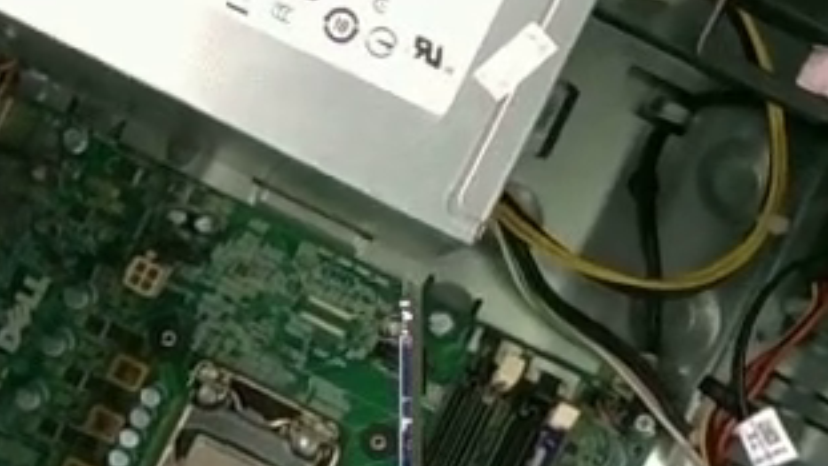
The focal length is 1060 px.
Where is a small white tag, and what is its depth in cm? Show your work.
Pixel: (528, 49)
Opposite edges: (485, 89), (543, 35)
Size in the image = √((543 − 485)² + (89 − 35)²) = 79 px
Actual size ≈ 1.5 cm
Distance from the camera = focal length × actual size / size in the image = 1060 × 1.5 / 79 = 20.1 cm
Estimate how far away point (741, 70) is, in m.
0.201
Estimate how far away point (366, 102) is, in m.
0.199
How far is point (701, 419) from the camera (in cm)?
32.1
